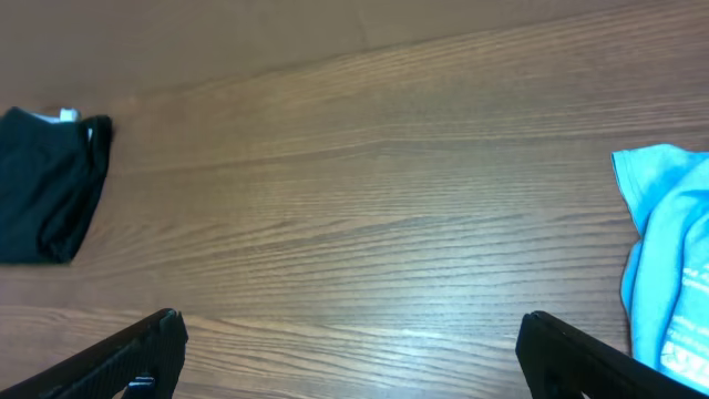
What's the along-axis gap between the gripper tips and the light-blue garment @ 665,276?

~166 mm

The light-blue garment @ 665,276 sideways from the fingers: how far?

Right 254 mm

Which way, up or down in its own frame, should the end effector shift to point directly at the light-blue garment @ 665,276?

Down

